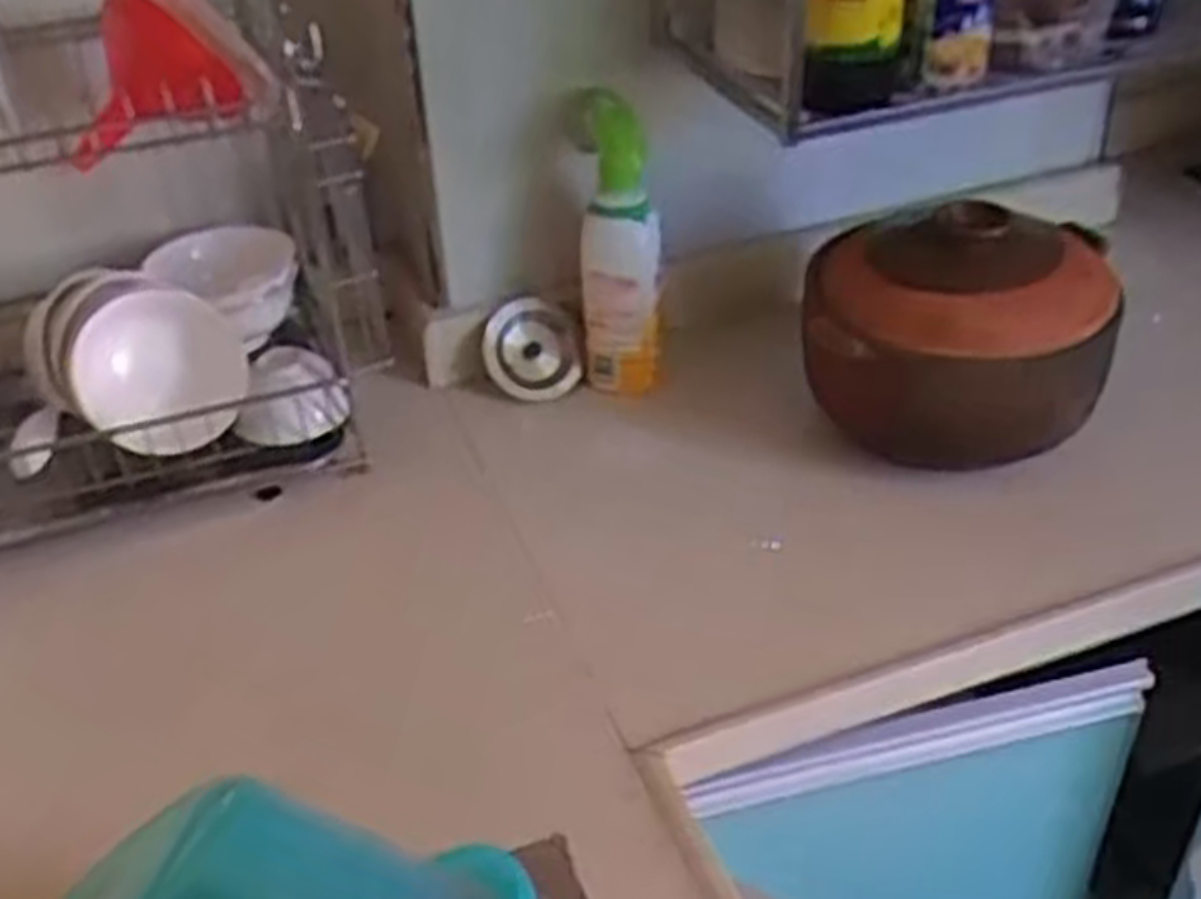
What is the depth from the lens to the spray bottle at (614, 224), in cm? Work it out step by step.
Opposite edges: (620, 97), (620, 393)
Actual size across the view ≈ 23.9 cm
Size in pixels = 393 − 97 = 296 px
Focal length ≈ 1280 px
Depth = focal length × actual size / size in pixels = 1280 × 23.9 / 296 = 103.4 cm
